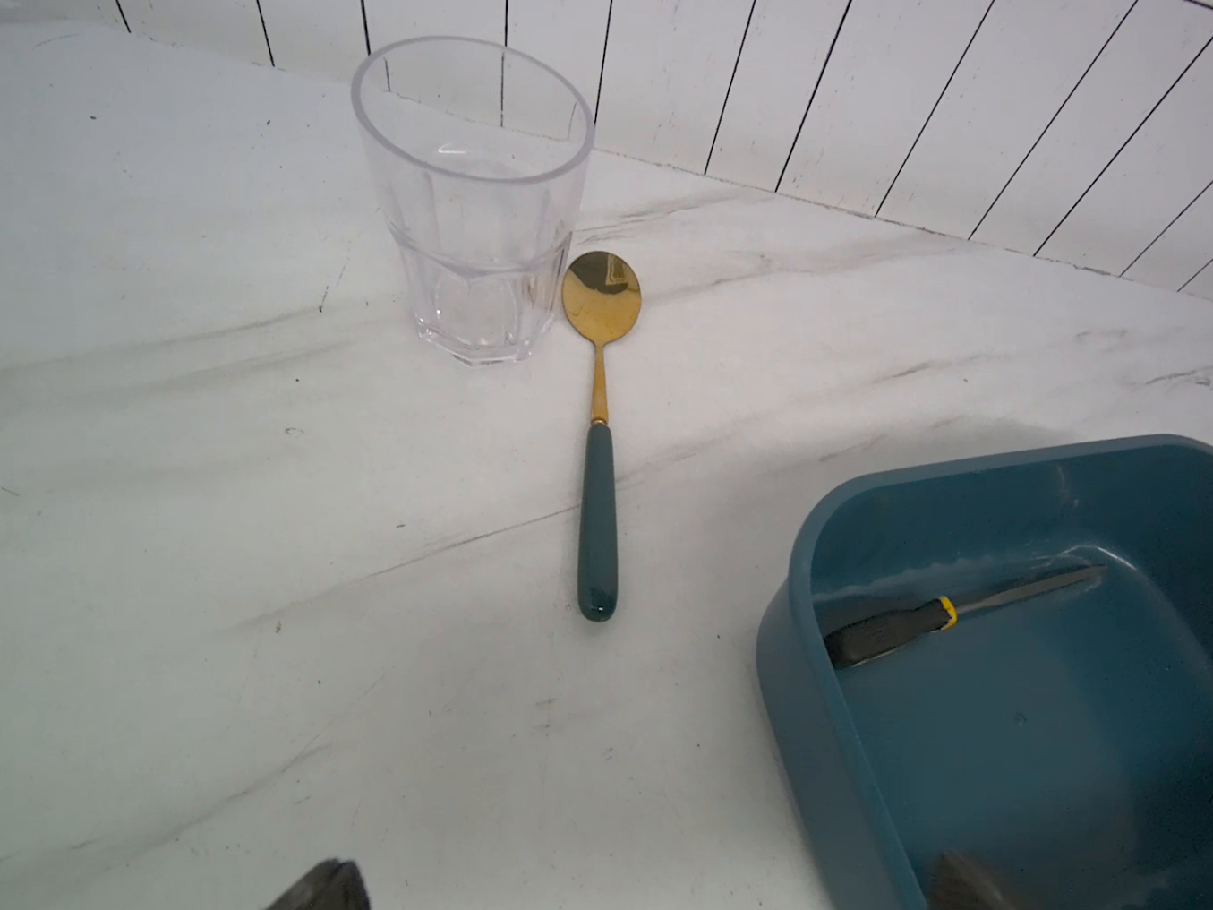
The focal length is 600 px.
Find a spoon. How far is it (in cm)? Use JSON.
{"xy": [603, 296], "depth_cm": 28.9}
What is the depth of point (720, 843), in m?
0.204
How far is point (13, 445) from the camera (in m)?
0.213
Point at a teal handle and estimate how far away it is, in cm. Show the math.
Location: (597, 524)
Opposite edges: (597, 422), (597, 621)
Size in the image = 621 - 422 = 199 px
Actual size ~ 8.4 cm
Distance = focal length * actual size / size in the image = 600 * 8.4 / 199 = 25.3 cm
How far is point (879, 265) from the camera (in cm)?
38.1
